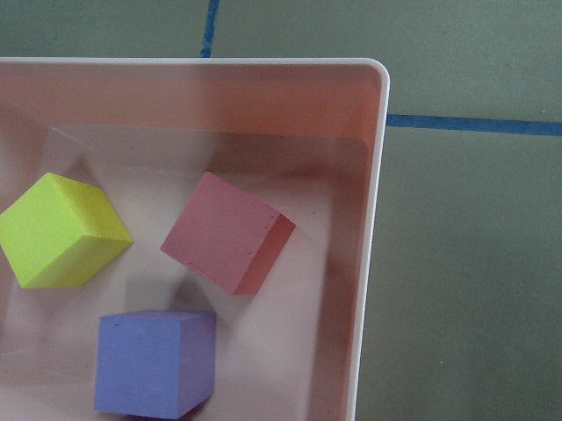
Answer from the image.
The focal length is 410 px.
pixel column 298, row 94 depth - 10.4 inches
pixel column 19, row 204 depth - 12.1 inches
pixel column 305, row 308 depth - 12.0 inches
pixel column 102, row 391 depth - 10.5 inches
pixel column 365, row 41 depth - 13.2 inches
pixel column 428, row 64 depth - 12.6 inches
